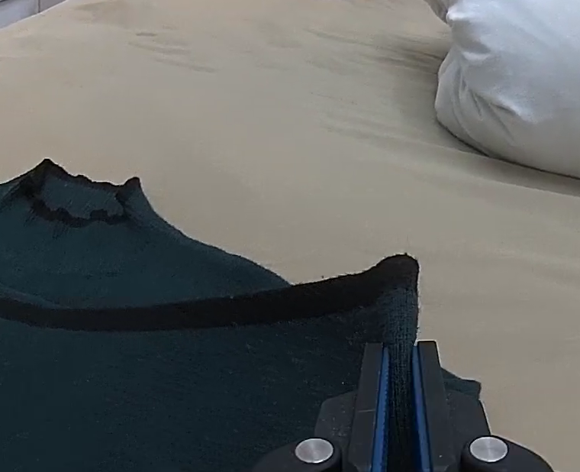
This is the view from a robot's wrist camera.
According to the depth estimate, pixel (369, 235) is 32.6 cm from the camera.
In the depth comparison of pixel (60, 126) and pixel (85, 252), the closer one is pixel (85, 252).
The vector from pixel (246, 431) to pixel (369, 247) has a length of 17.0 cm.
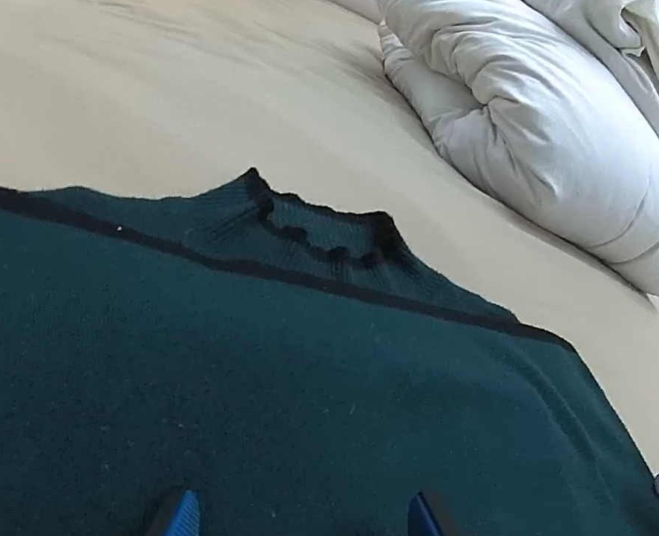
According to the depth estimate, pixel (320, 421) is 14.6 cm from the camera.
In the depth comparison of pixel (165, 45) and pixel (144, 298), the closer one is pixel (144, 298).
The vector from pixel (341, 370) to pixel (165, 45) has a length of 37.4 cm.
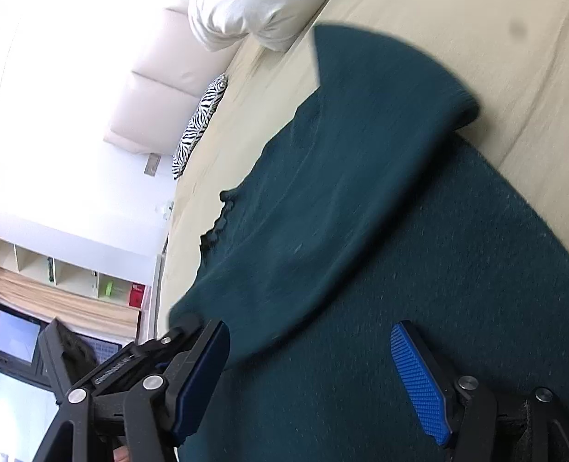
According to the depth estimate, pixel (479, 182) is 12.1 cm from the camera.
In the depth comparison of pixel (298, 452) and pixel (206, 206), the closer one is pixel (298, 452).
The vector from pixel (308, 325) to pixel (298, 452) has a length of 10.1 cm.
